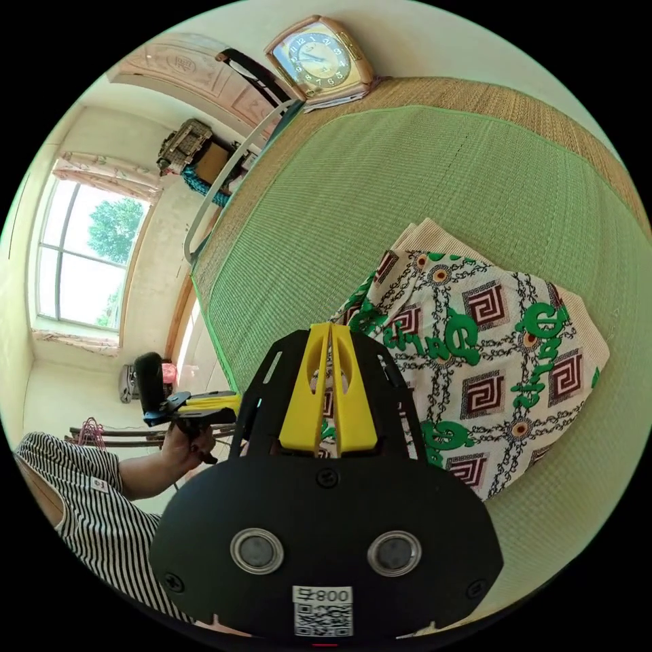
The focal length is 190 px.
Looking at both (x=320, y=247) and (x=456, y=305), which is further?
(x=320, y=247)

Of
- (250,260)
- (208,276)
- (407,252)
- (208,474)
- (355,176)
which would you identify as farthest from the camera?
(208,276)

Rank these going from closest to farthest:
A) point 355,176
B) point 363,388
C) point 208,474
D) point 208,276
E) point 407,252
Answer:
point 208,474 → point 363,388 → point 407,252 → point 355,176 → point 208,276

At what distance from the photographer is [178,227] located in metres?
1.79

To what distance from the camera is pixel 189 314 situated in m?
2.40

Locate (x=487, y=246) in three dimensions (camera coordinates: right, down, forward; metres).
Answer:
(0.160, -0.084, 0.142)

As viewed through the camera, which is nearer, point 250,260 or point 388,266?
point 388,266

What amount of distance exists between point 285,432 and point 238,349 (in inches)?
12.92

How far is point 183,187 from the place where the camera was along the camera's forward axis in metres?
1.49

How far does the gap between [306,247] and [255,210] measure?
28.3cm

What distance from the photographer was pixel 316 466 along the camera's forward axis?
47mm

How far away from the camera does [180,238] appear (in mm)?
1894

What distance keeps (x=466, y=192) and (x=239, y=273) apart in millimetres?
448

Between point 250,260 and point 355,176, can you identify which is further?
point 250,260

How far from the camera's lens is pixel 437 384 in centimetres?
15.0

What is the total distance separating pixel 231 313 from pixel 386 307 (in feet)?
1.10

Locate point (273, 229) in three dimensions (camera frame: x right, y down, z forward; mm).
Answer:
(-115, -209, 356)

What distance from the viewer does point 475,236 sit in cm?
14.9

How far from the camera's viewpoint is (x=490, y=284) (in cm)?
13.1

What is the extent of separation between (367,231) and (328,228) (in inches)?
2.72

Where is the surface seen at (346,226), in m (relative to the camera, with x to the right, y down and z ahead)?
(0.025, -0.148, 0.249)

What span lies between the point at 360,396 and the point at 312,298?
202 mm

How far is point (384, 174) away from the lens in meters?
0.22
